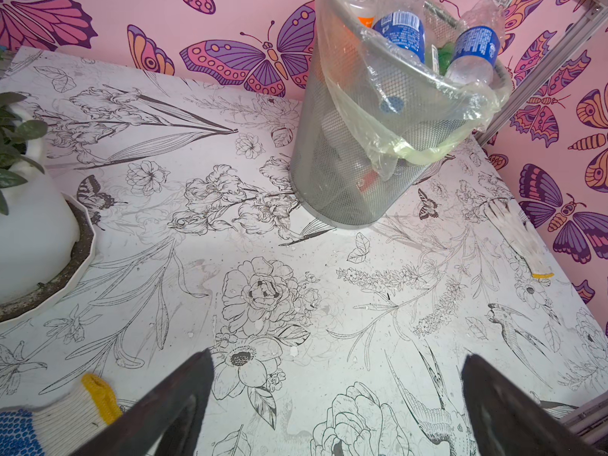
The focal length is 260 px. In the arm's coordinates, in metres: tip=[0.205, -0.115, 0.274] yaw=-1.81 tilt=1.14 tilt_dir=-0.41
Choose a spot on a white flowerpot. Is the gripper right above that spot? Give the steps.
White flowerpot: at (50, 236)
Spot straight below the gripper: (256, 409)
Gap right in the image ≈ -0.239 m
Gap up in the image ≈ 0.131 m
Image right, in the arm's axes = (cos(yaw), sin(yaw)) = (cos(-1.81), sin(-1.81)) = (-0.237, -0.972)
Image up, in the arm's axes = (-sin(yaw), cos(yaw)) = (0.972, -0.237)
Move = gap right * image right + gap up * image up = -0.239 * (-0.237, -0.972) + 0.131 * (0.972, -0.237) = (0.184, 0.201) m
New position = tip + move = (0.205, -0.115) + (0.184, 0.201) = (0.389, 0.086) m
Distance to move = sqrt(0.184^2 + 0.201^2) = 0.273 m
Lined up (within 0.02 m)? 0.273 >= 0.02, so no
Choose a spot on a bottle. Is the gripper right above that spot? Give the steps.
Bottle: at (480, 27)
Spot straight below the gripper: (256, 409)
Gap right in the image ≈ 0.169 m
Gap up in the image ≈ 0.352 m
Image right, in the arm's axes = (cos(yaw), sin(yaw)) = (cos(-1.81), sin(-1.81)) = (-0.237, -0.972)
Image up, in the arm's axes = (-sin(yaw), cos(yaw)) = (0.972, -0.237)
Move = gap right * image right + gap up * image up = 0.169 * (-0.237, -0.972) + 0.352 * (0.972, -0.237) = (0.302, -0.248) m
New position = tip + move = (0.205, -0.115) + (0.302, -0.248) = (0.507, -0.363) m
Distance to move = sqrt(0.302^2 + (-0.248)^2) = 0.391 m
Lined up (within 0.02 m)? 0.391 >= 0.02, so no
